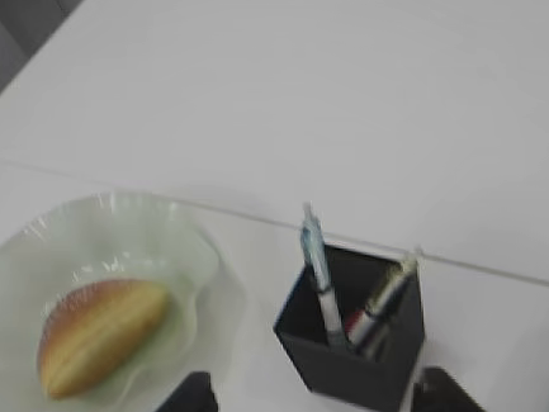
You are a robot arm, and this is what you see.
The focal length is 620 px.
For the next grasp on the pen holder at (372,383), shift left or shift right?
Right
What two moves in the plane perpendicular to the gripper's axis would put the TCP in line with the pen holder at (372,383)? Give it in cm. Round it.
Right by 4 centimeters; down by 16 centimeters
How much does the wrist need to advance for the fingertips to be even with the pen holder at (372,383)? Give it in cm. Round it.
Approximately 23 centimeters
